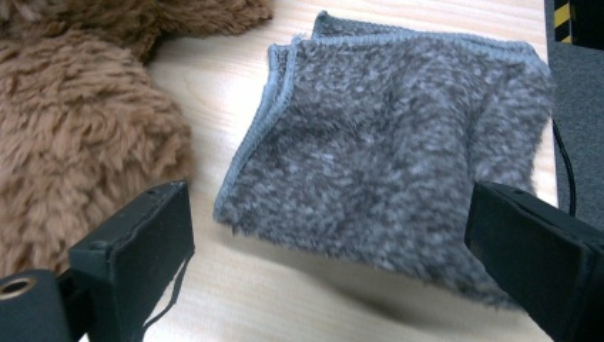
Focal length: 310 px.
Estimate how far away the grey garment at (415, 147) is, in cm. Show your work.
Real size ~ 13.1 cm
Edge pixels: (263, 104), (530, 180)
Size in the image = sqrt((530 - 263)**2 + (180 - 104)**2) = 278 px
Distance = focal length * real size / size in the image = 310 * 13.1 / 278 = 14.6 cm
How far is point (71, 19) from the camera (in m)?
0.129
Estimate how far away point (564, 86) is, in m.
0.974
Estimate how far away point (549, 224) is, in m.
0.064
